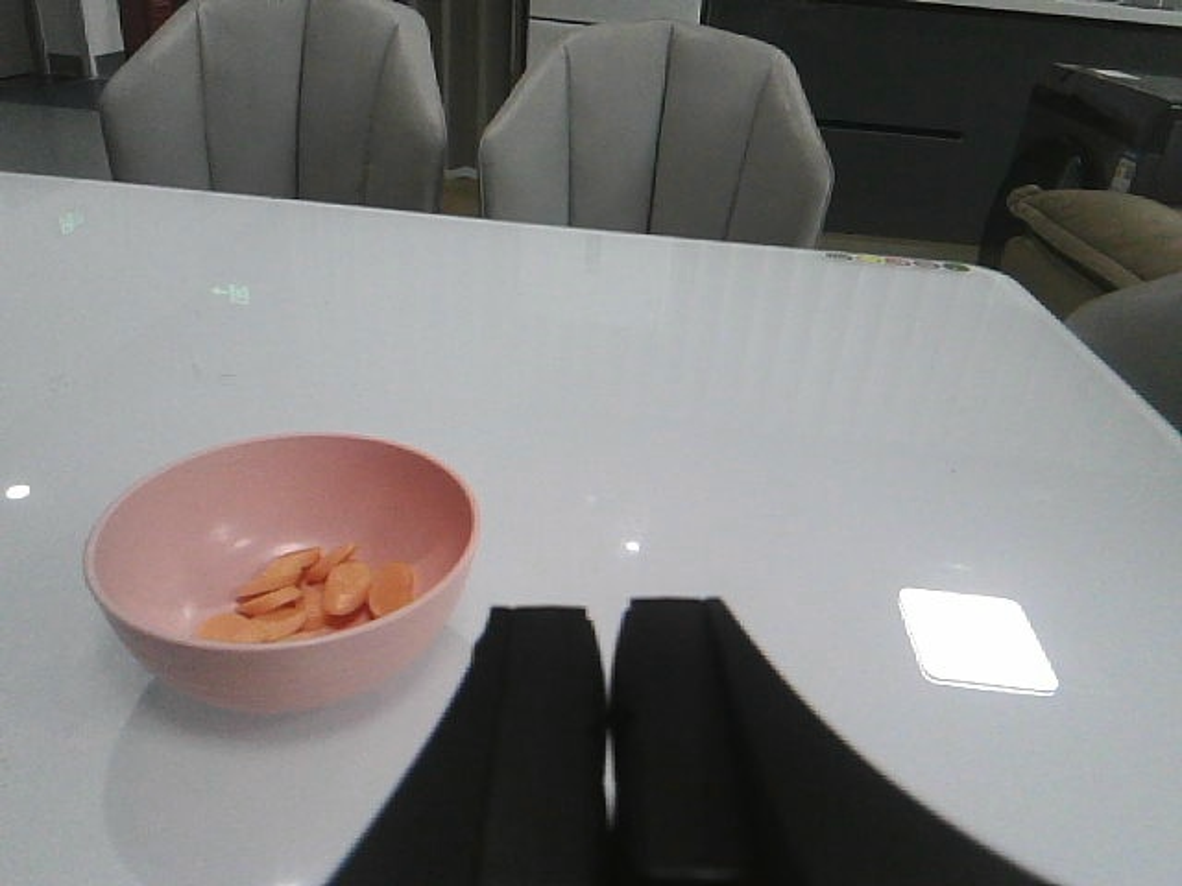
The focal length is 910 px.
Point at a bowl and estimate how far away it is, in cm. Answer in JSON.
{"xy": [207, 521], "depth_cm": 37.3}
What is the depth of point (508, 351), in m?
0.631
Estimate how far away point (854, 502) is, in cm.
49.2
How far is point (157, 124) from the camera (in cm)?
128.1
